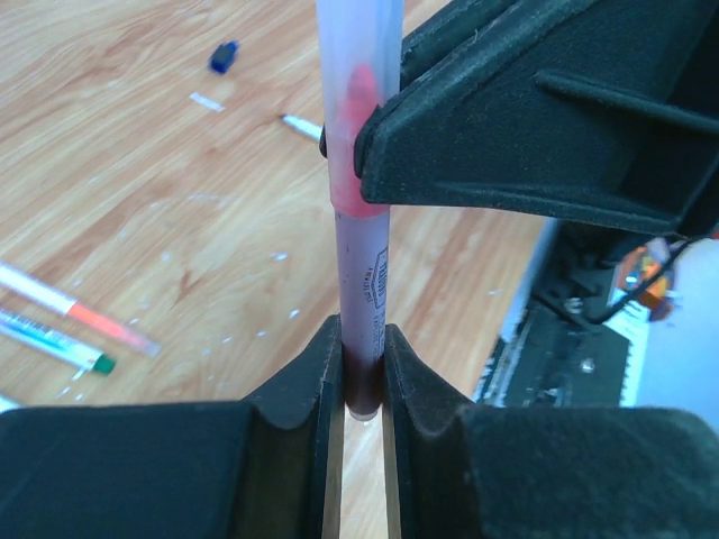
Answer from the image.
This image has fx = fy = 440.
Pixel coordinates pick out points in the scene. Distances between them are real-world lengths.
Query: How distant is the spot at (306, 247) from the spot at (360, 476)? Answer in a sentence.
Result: The straight-line distance between the spot at (360, 476) and the spot at (306, 247) is 15.7 cm.
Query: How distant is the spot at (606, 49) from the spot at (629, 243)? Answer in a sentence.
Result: The straight-line distance between the spot at (629, 243) and the spot at (606, 49) is 34.8 cm.
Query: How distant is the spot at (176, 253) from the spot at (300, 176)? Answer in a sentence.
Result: The straight-line distance between the spot at (300, 176) and the spot at (176, 253) is 11.2 cm.
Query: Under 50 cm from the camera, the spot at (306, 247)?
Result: yes
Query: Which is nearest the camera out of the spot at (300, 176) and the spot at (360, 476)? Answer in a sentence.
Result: From the camera's viewpoint, the closer of the spot at (300, 176) and the spot at (360, 476) is the spot at (360, 476).
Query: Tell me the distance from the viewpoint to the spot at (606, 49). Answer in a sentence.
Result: From the viewpoint of this photo, the spot at (606, 49) is 7.7 cm away.
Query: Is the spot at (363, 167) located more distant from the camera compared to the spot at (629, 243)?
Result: no
